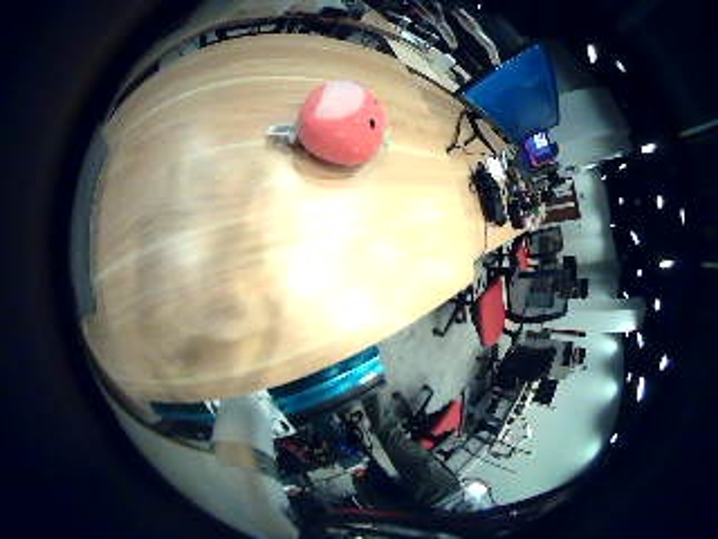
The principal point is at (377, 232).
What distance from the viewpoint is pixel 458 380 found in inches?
60.22

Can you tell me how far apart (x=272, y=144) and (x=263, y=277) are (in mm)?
178

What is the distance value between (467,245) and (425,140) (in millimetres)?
279

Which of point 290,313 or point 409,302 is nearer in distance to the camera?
point 290,313

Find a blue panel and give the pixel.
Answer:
[517,90]

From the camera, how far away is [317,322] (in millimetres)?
201

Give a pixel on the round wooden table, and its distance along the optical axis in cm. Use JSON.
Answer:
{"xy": [225, 248], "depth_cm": 15.5}

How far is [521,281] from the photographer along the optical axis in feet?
4.348

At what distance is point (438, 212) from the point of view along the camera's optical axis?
1.120ft

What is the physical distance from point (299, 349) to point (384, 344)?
109.0 centimetres

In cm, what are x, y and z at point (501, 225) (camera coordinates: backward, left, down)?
(-61.2, -54.7, -8.7)

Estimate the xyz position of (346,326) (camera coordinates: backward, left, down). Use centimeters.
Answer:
(-22.0, 3.8, 11.2)

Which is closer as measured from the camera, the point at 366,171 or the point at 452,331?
the point at 366,171

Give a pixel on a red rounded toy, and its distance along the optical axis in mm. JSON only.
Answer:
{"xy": [342, 124], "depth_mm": 157}

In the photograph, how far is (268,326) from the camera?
0.170 m

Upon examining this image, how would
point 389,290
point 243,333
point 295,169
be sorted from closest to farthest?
point 243,333 → point 295,169 → point 389,290

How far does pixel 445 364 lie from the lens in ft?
4.621

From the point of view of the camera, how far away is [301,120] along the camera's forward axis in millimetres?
155

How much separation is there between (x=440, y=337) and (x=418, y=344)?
294 mm

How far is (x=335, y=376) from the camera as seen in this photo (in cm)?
25.7
